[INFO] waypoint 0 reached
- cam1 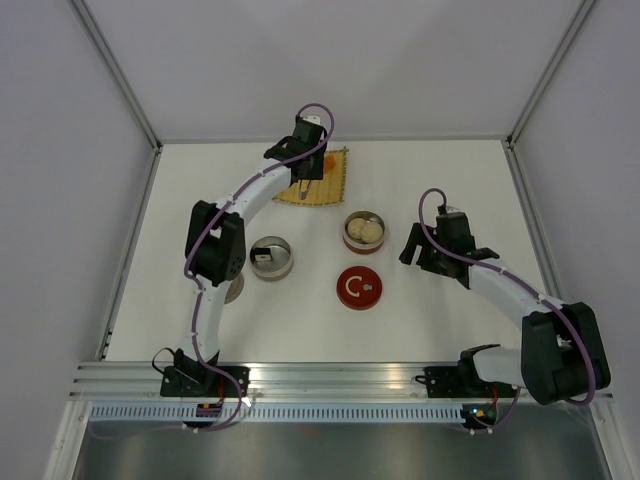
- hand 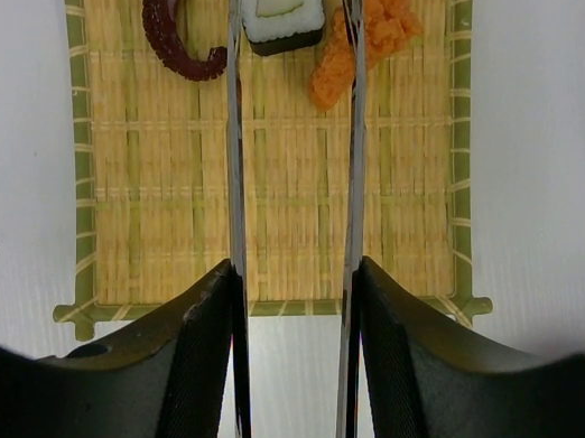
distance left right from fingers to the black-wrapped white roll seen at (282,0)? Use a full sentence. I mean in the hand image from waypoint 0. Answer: The left/right gap between the gripper fingers and the black-wrapped white roll seen at (282,0) measures 0.5 cm left.
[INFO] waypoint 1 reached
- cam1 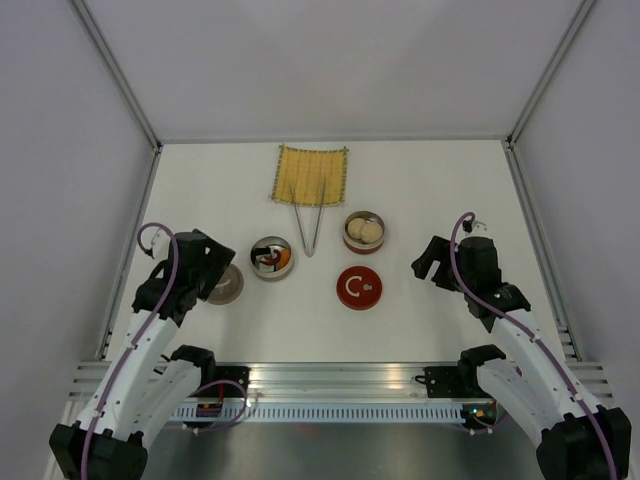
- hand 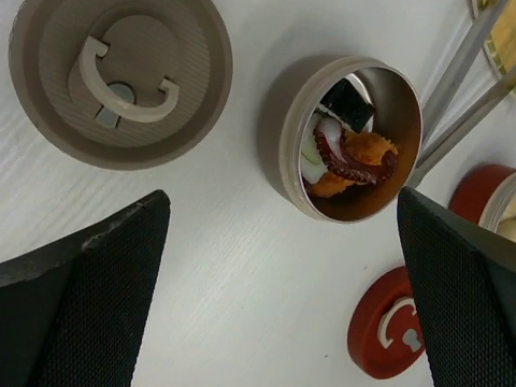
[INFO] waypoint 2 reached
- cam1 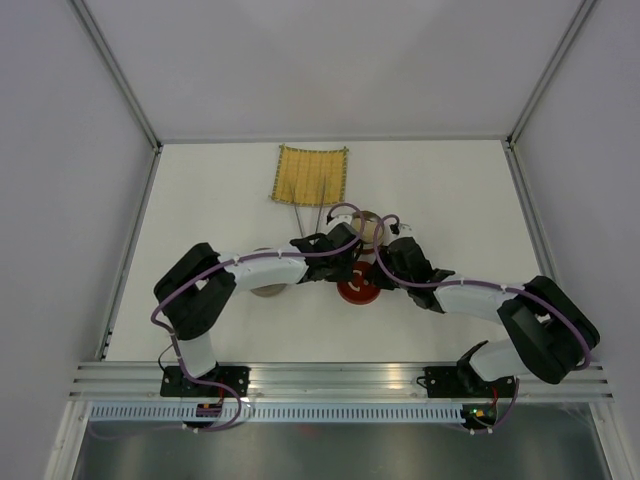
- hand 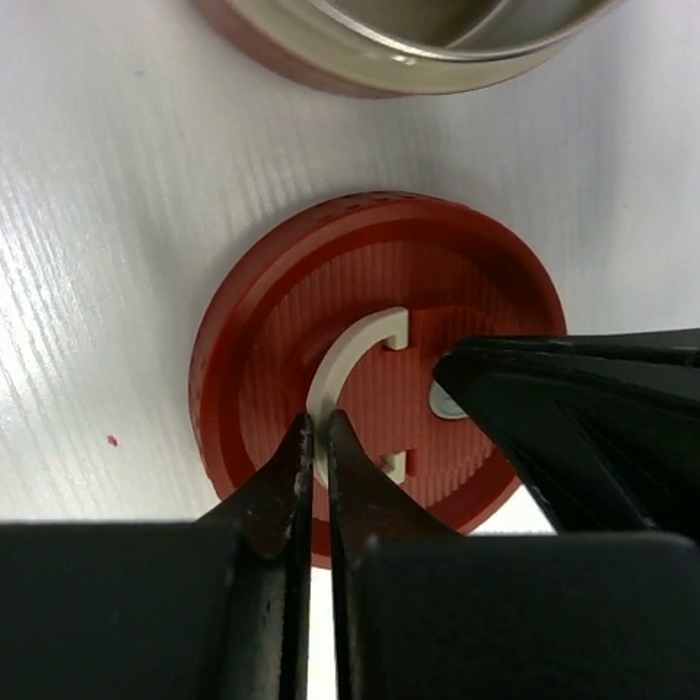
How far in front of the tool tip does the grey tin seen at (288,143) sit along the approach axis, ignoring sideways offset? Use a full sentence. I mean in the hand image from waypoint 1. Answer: The approach depth from the fingertips to the grey tin seen at (288,143) is about 8.0 cm.
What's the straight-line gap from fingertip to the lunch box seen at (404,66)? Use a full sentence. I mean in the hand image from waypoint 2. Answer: The gap from the gripper tips to the lunch box seen at (404,66) is around 8.6 cm.
